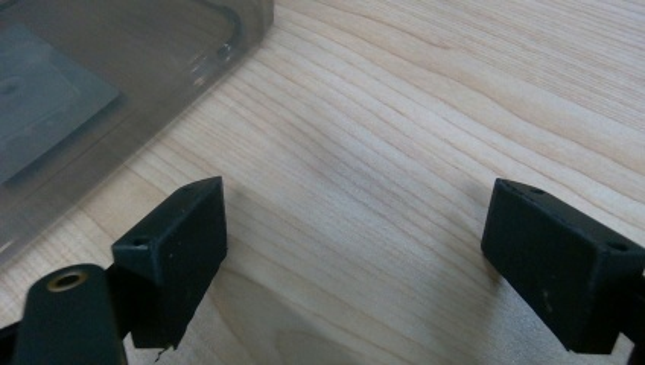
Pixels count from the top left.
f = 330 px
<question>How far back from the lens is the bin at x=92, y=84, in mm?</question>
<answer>132mm</answer>
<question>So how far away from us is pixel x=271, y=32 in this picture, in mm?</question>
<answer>147mm</answer>
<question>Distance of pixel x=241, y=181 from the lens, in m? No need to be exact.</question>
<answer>0.11m</answer>
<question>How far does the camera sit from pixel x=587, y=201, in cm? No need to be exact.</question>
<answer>11cm</answer>
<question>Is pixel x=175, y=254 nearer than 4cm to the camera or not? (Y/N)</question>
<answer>N</answer>
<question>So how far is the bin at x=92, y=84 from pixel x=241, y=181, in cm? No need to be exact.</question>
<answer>8cm</answer>
